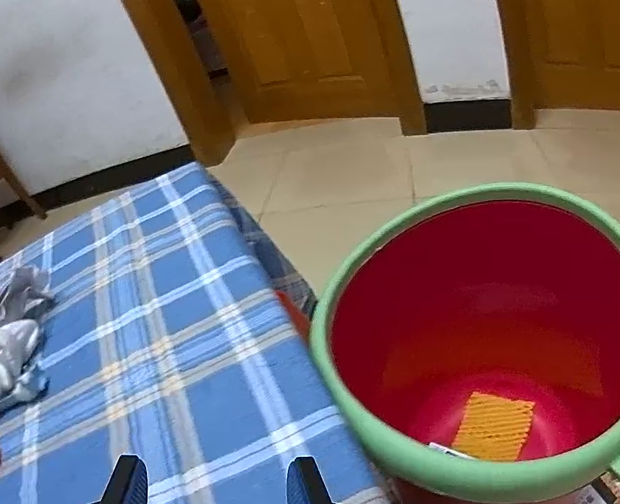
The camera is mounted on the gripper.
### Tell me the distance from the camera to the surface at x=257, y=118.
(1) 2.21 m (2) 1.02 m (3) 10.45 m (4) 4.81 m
1

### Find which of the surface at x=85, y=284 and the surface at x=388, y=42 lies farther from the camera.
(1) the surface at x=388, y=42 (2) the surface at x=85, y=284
1

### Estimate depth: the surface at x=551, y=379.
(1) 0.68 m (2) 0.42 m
2

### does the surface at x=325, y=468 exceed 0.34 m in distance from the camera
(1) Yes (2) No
2

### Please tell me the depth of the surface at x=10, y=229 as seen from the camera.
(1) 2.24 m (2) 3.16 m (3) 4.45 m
1

